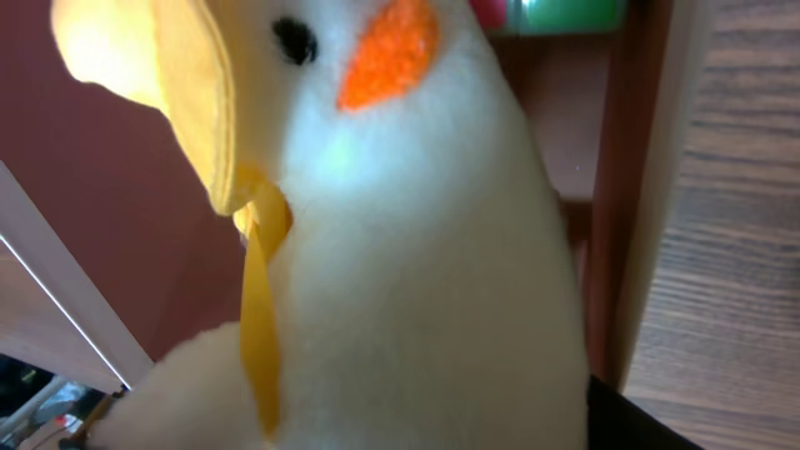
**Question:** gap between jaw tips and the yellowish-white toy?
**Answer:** approximately 0.037 m

